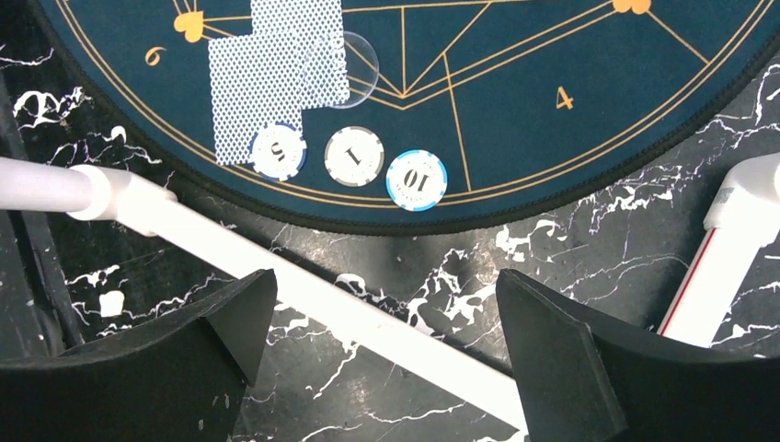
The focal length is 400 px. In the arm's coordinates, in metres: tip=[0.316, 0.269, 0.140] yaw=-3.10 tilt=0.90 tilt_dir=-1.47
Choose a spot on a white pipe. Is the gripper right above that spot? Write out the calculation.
White pipe: at (41, 188)
Where the gripper would land: (399, 257)
Error right in the image ≈ -0.180 m
Error up in the image ≈ 0.042 m
Image right, in the arm's axes = (cos(yaw), sin(yaw)) = (cos(-3.10), sin(-3.10)) = (-0.999, -0.042)
Image up, in the arm's axes = (-sin(yaw), cos(yaw)) = (0.042, -0.999)
Move = error right * image right + error up * image up = -0.180 * (-0.999, -0.042) + 0.042 * (0.042, -0.999) = (0.182, -0.034) m
New position = tip + move = (0.316, 0.269) + (0.182, -0.034) = (0.498, 0.235) m
Distance to move = sqrt(0.182^2 + (-0.034)^2) = 0.185 m
Lined up (within 0.02 m)? 0.185 >= 0.02, so no
